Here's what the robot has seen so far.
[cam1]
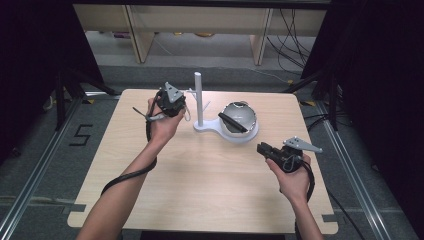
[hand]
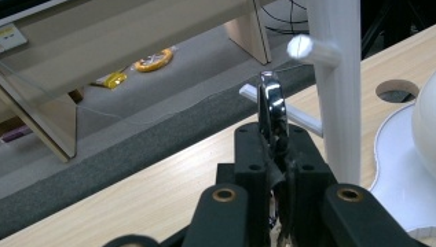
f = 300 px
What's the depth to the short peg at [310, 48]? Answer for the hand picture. About 4.2 inches.
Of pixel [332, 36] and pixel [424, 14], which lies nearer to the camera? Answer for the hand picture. Pixel [332, 36].
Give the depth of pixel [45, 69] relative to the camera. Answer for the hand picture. About 48.0 inches.
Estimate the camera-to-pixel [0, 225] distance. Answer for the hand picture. About 51.9 inches.
